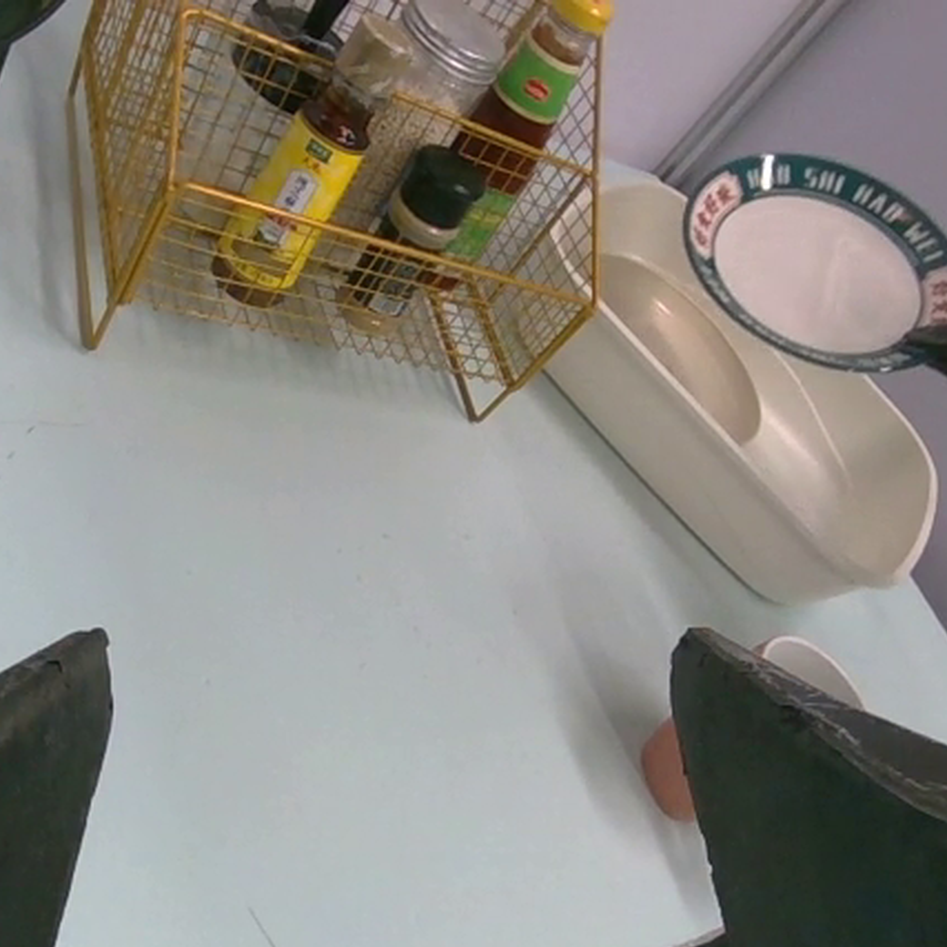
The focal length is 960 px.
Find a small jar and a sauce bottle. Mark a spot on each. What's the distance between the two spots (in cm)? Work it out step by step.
Small jar: at (442, 187), depth: about 49.2 cm
Sauce bottle: at (265, 245), depth: about 48.3 cm
Difference in the image plane: about 9.6 cm
Depth difference = 49.2 - 48.3 = 0.9 cm
Straight-line distance = sqrt(difference in the image plane^2 + depth difference^2) = sqrt(9.6^2 + 0.9^2) = 9.6 cm
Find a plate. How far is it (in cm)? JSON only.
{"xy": [826, 265], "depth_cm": 66.9}
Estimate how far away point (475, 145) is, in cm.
52.1
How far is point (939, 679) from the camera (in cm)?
76.3
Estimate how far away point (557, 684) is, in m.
0.533
